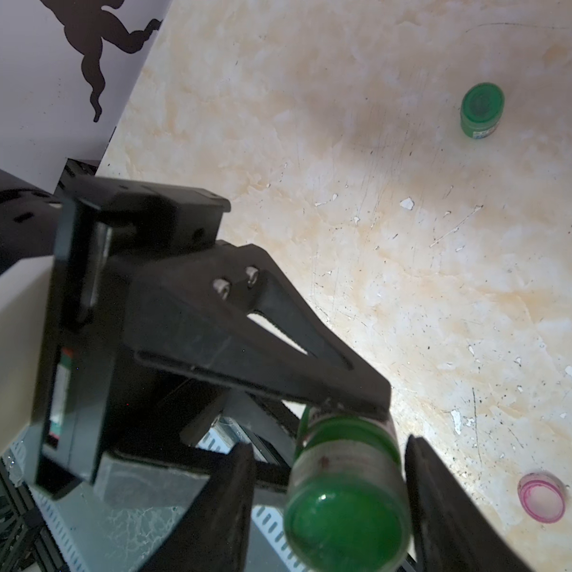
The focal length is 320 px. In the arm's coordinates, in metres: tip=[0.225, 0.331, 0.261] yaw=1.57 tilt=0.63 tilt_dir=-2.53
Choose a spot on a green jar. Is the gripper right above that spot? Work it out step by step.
Green jar: pixel (346, 475)
Going straight down, the gripper lands at: (329, 458)
Error right in the picture: about 0.011 m
Error up in the picture: about 0.005 m (measured parallel to the ground, though from here the point appears below the landing spot)
Picture right, in the arm's axes = (cos(yaw), sin(yaw)) = (cos(1.57), sin(1.57)) = (0.001, 1.000)
Picture up, in the arm's axes = (-sin(yaw), cos(yaw)) = (-1.000, 0.001)
Move = error right * picture right + error up * picture up = 0.011 * (0.001, 1.000) + 0.005 * (-1.000, 0.001) = (-0.005, 0.011) m
New position = tip + move = (0.225, 0.331) + (-0.005, 0.011) = (0.220, 0.342) m
Length of the move = sqrt((-0.005)^2 + 0.011^2) = 0.012 m
Lined up (within 0.02 m)? 0.012 < 0.02, so yes
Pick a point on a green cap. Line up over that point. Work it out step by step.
Green cap: pixel (482, 102)
Going straight down, the gripper lands at: (329, 458)
Error right in the picture: about 0.052 m
Error up in the picture: about 0.196 m
Picture right, in the arm's axes = (cos(yaw), sin(yaw)) = (cos(1.57), sin(1.57)) = (0.001, 1.000)
Picture up, in the arm's axes = (-sin(yaw), cos(yaw)) = (-1.000, 0.001)
Move = error right * picture right + error up * picture up = 0.052 * (0.001, 1.000) + 0.196 * (-1.000, 0.001) = (-0.196, 0.052) m
New position = tip + move = (0.225, 0.331) + (-0.196, 0.052) = (0.029, 0.383) m
Length of the move = sqrt((-0.196)^2 + 0.052^2) = 0.203 m
Lined up to begin with (within 0.02 m)? 0.203 >= 0.02, so no
